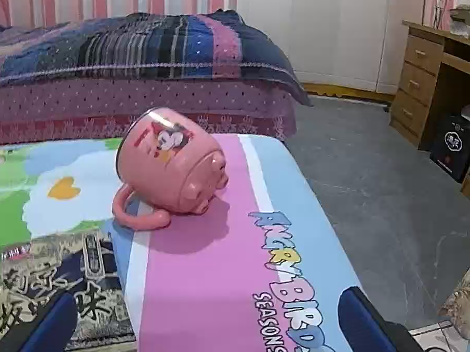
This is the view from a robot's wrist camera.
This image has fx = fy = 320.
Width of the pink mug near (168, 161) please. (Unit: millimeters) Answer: 88 mm
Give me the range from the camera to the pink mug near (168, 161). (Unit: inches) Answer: 9.3 in
